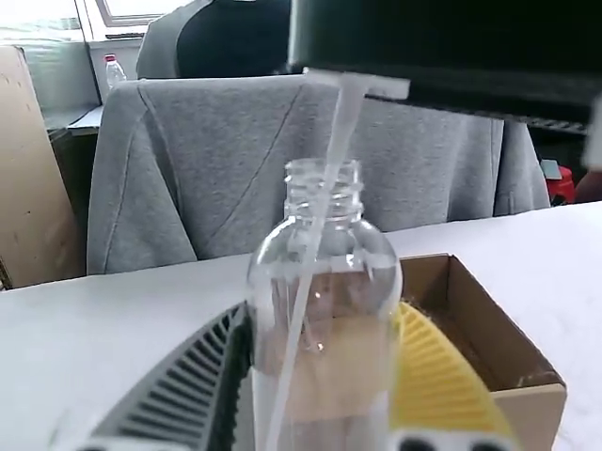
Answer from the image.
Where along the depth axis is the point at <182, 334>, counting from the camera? Estimated at 15.1 in.
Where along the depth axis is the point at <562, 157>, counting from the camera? Estimated at 67.5 in.
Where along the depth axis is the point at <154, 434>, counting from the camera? Estimated at 3.2 in.
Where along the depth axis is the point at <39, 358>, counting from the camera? Estimated at 14.6 in.
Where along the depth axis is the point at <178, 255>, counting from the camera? Estimated at 19.2 in.
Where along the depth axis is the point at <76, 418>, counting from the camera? Estimated at 12.0 in.
